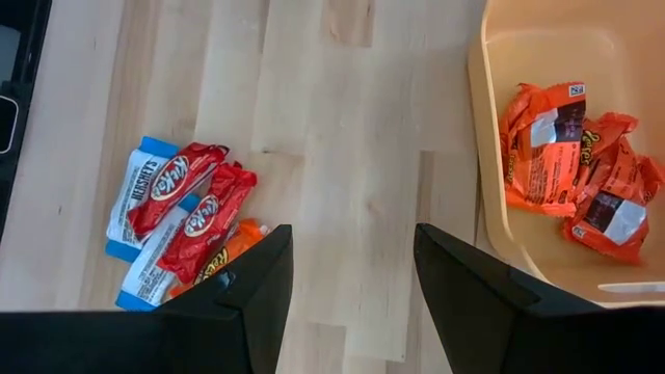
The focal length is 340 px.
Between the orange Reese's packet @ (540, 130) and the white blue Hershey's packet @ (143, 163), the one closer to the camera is the orange Reese's packet.
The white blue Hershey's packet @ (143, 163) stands 0.02 m high.
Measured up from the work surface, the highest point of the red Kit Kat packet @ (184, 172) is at 0.03 m.
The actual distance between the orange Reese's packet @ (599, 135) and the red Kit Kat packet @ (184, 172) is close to 0.29 m.
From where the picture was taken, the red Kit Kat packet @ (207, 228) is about 0.24 m away.
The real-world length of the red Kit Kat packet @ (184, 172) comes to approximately 0.08 m.
